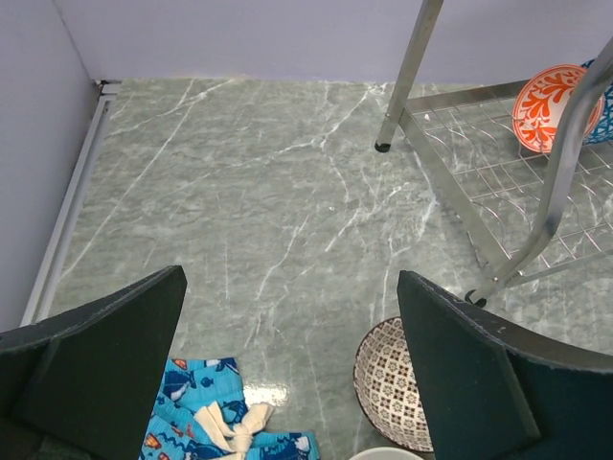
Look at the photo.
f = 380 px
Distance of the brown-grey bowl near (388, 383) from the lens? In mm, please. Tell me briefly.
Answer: Depth: 377 mm.
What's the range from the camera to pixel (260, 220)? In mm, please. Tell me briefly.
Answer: 484 mm or so.
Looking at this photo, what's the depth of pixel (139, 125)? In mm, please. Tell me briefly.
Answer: 562 mm or so.
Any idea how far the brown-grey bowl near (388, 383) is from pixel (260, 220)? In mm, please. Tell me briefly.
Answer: It comes to 245 mm.
